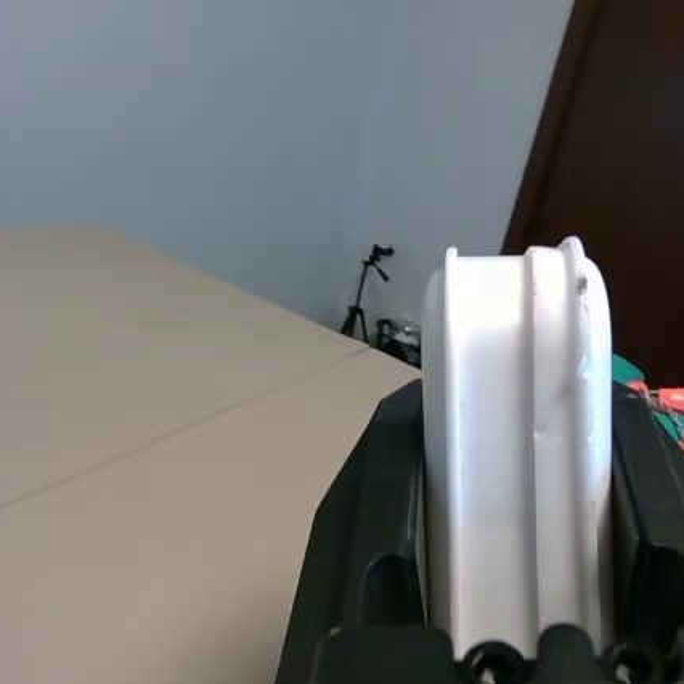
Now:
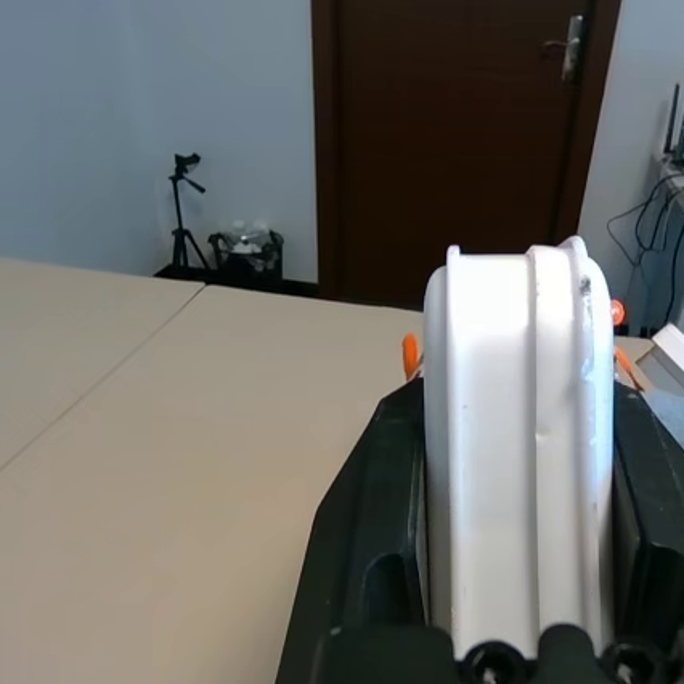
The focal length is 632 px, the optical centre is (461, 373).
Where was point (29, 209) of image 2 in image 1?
[245, 256]
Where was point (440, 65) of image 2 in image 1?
[632, 224]
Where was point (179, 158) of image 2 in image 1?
[376, 247]
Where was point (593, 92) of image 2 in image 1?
out of view
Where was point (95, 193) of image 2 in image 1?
[299, 258]
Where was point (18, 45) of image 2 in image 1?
[288, 131]
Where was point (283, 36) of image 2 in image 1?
[498, 169]
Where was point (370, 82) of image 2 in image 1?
[562, 224]
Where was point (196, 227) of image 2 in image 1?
[370, 309]
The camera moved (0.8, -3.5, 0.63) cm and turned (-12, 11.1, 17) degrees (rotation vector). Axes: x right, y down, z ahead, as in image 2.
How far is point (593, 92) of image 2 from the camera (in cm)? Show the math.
Same point in image 1: out of view, so can't triangulate
Depth by eye: about 210.4 cm
